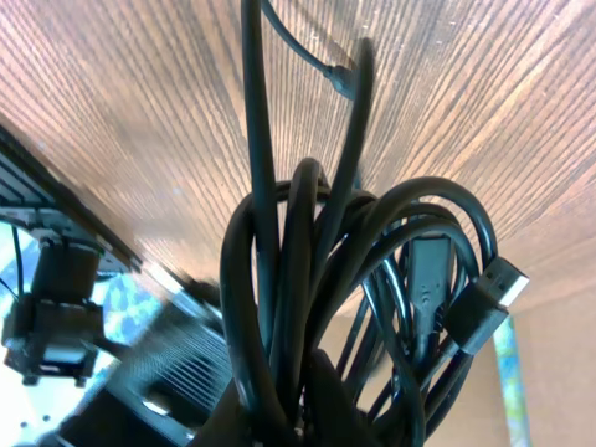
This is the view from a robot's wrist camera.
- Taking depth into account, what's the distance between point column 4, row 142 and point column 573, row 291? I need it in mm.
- approx. 821 mm
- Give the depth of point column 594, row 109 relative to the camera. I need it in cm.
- approx. 26.7 cm
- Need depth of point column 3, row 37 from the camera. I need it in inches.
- approx. 8.8 in
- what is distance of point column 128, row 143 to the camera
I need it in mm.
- approx. 317 mm
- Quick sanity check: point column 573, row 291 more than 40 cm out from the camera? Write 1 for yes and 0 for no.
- 1
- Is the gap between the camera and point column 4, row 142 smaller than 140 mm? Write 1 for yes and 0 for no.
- 0
